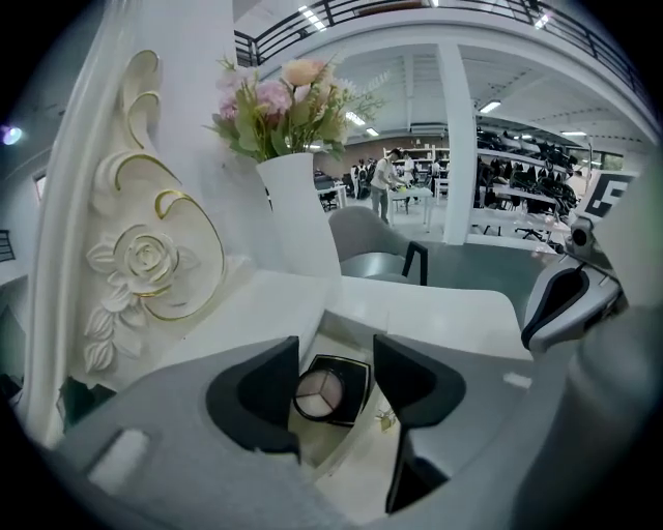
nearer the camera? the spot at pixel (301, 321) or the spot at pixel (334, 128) spot at pixel (301, 321)
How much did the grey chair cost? The photo can't tell me what the chair cost.
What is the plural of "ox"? Oxen
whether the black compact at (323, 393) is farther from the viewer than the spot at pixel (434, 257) no
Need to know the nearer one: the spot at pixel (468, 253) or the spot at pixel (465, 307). spot at pixel (465, 307)
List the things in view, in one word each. Vase, flowers, chair, compact, drawer, table, pillar, railing, person, gripper, lights
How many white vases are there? Just one
